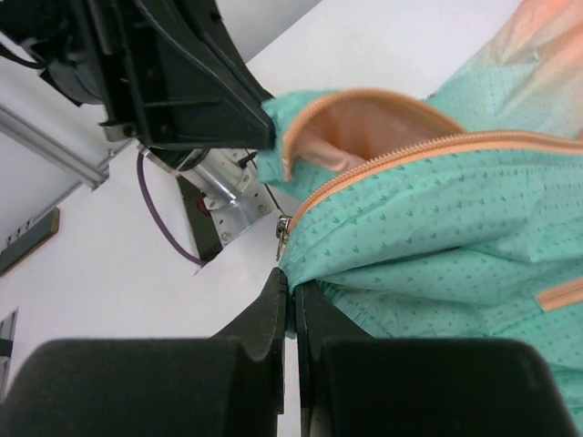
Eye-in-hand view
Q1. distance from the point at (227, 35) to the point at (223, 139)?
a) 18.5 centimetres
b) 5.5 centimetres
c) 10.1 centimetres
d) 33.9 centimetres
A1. b)

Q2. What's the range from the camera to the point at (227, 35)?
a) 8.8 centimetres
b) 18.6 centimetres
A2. b)

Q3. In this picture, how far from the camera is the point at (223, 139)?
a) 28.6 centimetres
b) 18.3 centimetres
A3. b)

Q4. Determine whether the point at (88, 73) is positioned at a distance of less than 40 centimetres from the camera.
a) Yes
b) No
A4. a)

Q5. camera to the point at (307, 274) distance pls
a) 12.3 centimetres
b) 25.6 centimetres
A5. a)

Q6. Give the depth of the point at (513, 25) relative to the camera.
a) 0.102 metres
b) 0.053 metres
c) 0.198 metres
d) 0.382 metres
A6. d)

